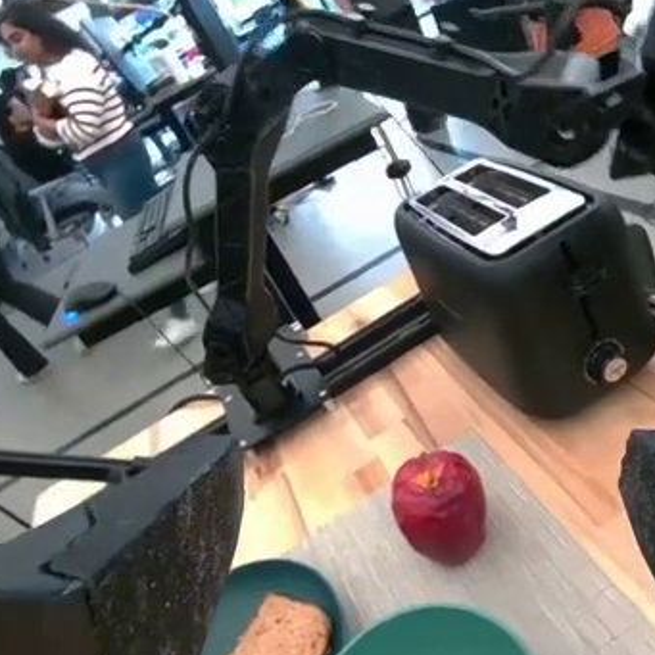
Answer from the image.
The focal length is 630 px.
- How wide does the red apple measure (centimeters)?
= 6.9
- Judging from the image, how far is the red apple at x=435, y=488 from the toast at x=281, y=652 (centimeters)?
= 17.6
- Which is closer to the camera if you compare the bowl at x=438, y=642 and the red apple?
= bowl
